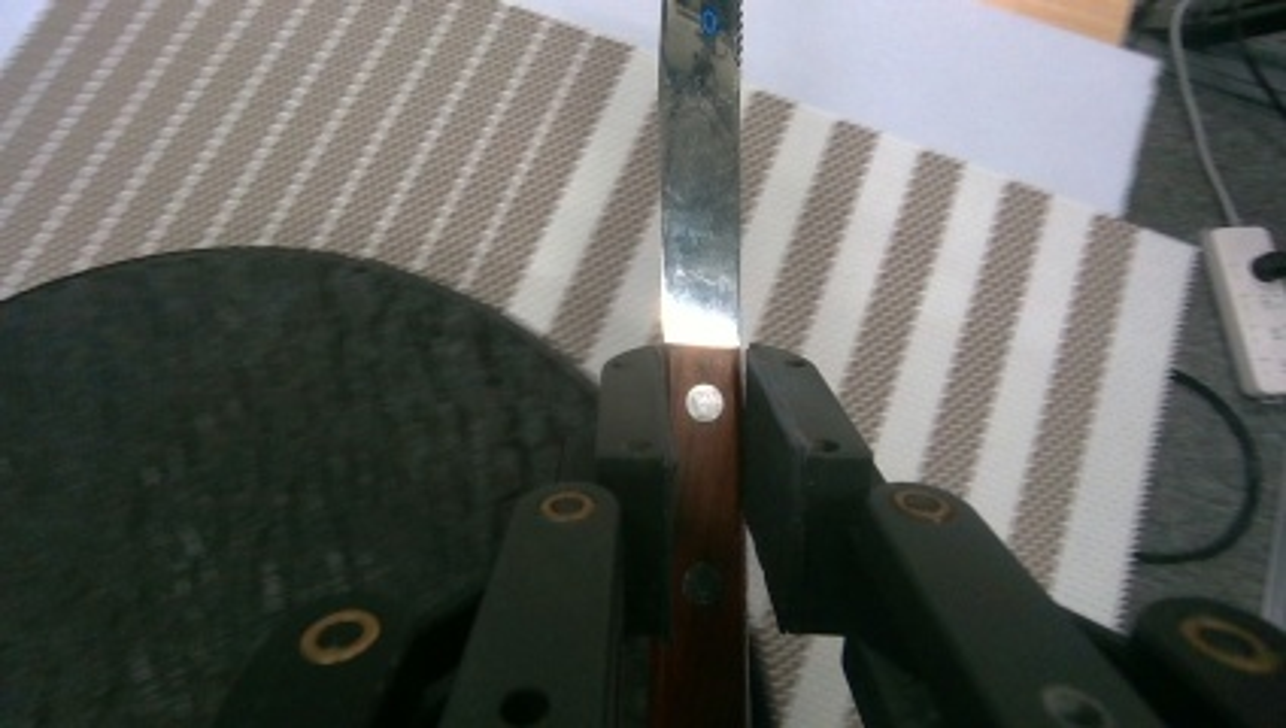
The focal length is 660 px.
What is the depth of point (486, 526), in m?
0.132
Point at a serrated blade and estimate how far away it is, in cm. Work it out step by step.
Pixel: (699, 107)
Edge pixels: (662, 174), (738, 174)
Span in pixels = 738 - 662 = 76 px
Physical span ≈ 1.1 cm
Distance = focal length · physical span / span in pixels = 660 · 1.1 / 76 = 9.6 cm
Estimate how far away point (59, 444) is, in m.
0.133
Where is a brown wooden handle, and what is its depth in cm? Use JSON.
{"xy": [699, 659], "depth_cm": 9.0}
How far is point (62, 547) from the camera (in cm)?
13.1
